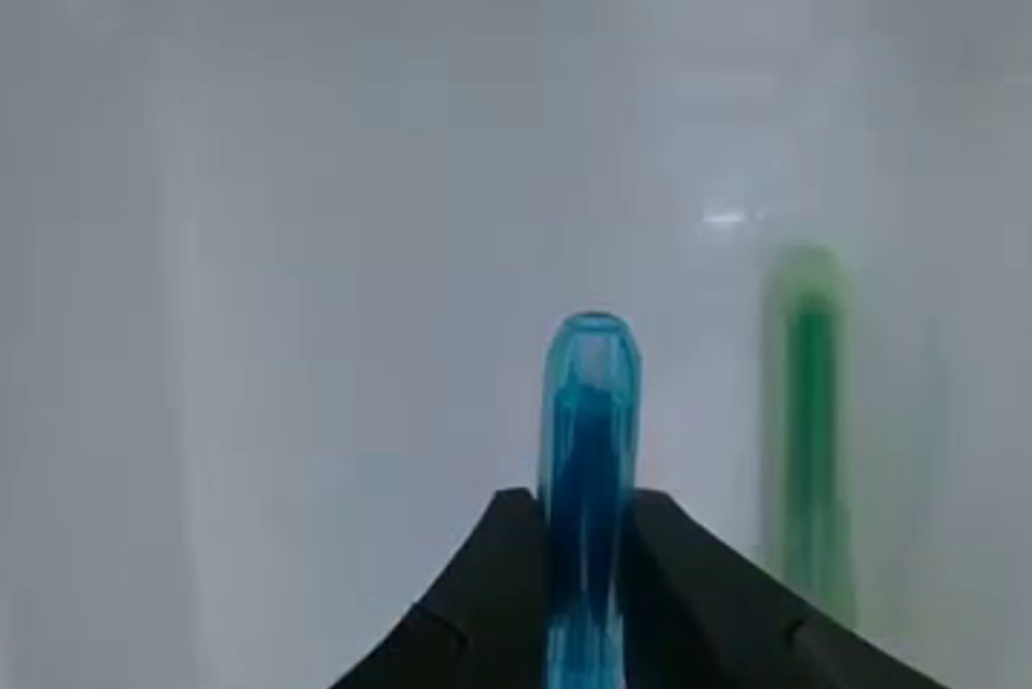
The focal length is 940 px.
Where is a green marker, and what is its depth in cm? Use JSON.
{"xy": [805, 315], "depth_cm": 15.0}
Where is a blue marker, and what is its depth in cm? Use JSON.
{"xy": [589, 410], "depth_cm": 9.8}
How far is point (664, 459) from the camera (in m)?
0.159
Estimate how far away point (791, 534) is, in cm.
16.2
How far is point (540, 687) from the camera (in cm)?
6.5
